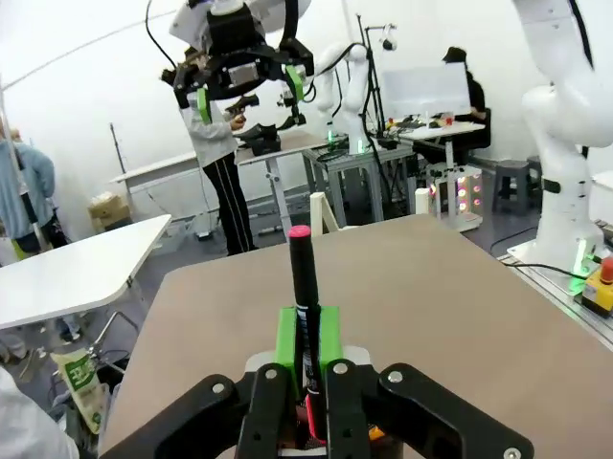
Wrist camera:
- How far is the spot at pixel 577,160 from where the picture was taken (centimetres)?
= 53.8
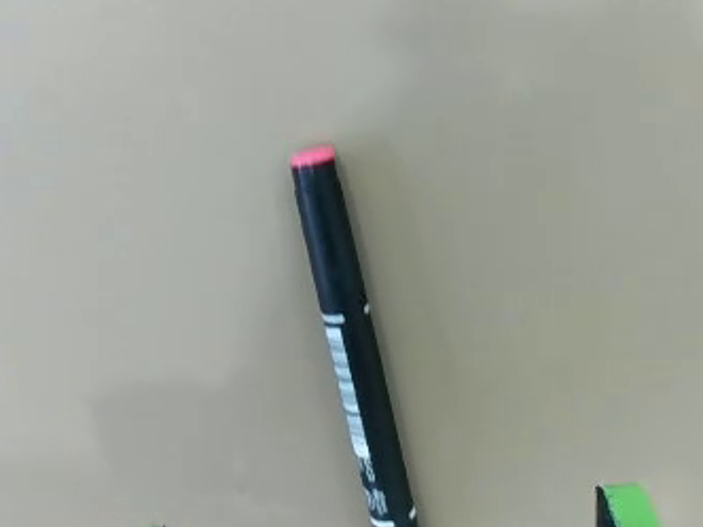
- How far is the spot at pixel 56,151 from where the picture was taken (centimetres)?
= 16.5
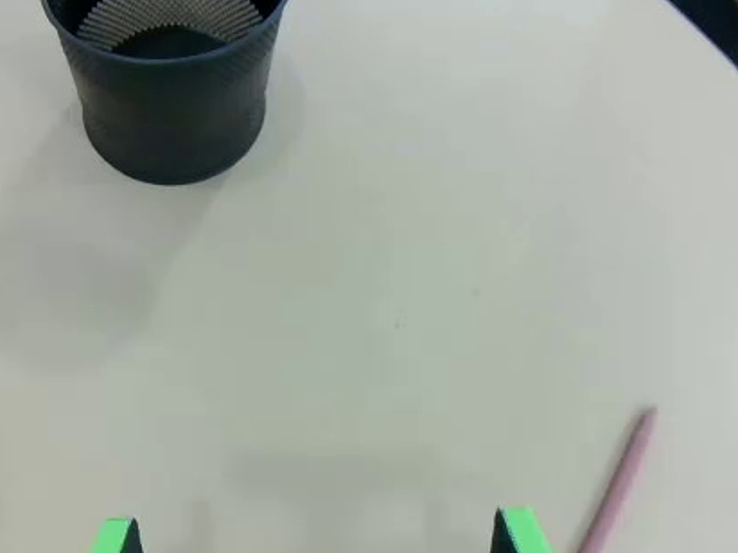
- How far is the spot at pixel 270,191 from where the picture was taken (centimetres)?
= 28.2
